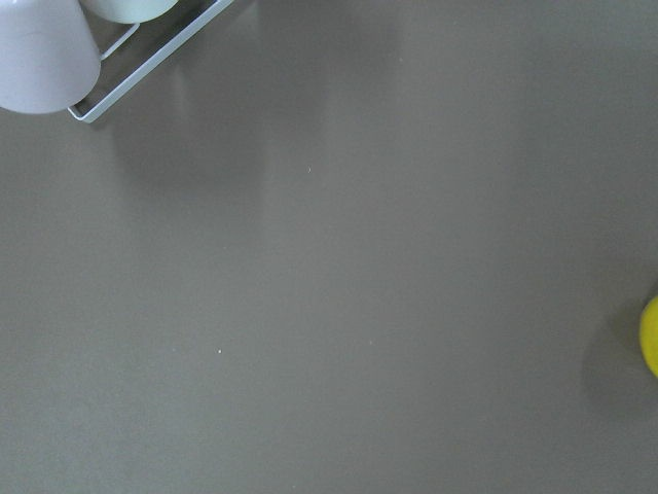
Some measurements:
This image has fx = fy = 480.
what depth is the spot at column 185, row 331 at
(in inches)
The spot at column 185, row 331 sits about 15.5 inches away.
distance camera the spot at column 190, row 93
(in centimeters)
It's about 37.7 centimeters away.
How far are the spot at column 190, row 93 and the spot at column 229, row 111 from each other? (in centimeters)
About 3.4 centimeters apart.
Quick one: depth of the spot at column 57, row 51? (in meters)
Estimated at 0.271 meters.
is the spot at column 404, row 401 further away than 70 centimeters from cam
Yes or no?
No.
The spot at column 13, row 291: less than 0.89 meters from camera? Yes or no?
Yes.
